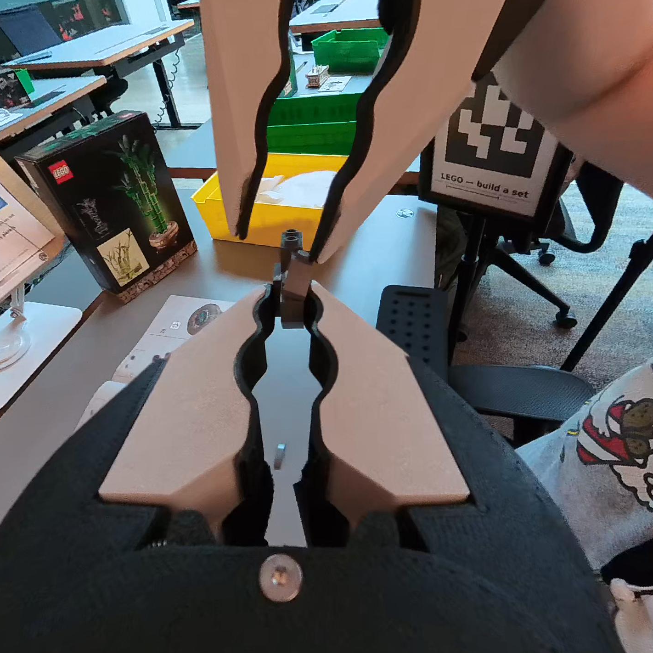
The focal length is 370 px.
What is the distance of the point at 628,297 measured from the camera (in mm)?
1584

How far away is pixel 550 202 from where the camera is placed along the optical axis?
0.646m

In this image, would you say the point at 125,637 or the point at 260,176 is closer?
the point at 125,637

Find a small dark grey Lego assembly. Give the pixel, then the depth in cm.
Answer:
(292, 280), 12.0 cm

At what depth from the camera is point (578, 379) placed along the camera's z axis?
0.629 meters

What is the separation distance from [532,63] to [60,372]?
2.203ft

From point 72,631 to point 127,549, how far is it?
0.012 metres

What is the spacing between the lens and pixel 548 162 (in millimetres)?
608

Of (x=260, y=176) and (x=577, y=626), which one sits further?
(x=260, y=176)

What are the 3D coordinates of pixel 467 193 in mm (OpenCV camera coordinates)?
(260, -254, 727)

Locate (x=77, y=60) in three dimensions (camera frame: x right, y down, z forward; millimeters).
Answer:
(-1425, -1514, 1943)

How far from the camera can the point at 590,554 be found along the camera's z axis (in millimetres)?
305

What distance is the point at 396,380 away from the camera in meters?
0.090

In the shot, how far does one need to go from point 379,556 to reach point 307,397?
1.476ft

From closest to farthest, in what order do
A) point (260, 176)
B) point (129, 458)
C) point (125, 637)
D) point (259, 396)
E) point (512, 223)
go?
point (125, 637), point (129, 458), point (260, 176), point (259, 396), point (512, 223)

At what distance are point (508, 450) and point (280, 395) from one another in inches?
17.44

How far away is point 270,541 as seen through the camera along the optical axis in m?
0.383

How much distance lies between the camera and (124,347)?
1.863 ft
